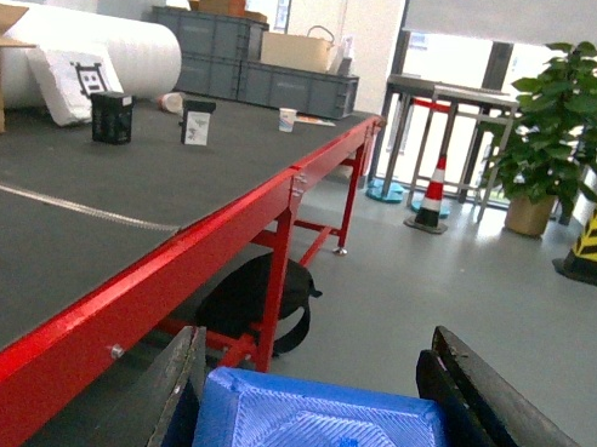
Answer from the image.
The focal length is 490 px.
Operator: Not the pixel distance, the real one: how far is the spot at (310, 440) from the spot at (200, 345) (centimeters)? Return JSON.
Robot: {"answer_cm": 3.0}
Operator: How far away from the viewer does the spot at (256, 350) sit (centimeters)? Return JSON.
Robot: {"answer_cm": 166.1}
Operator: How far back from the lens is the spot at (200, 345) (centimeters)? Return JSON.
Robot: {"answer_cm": 9.2}
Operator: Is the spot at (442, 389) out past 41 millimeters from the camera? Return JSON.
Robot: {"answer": true}
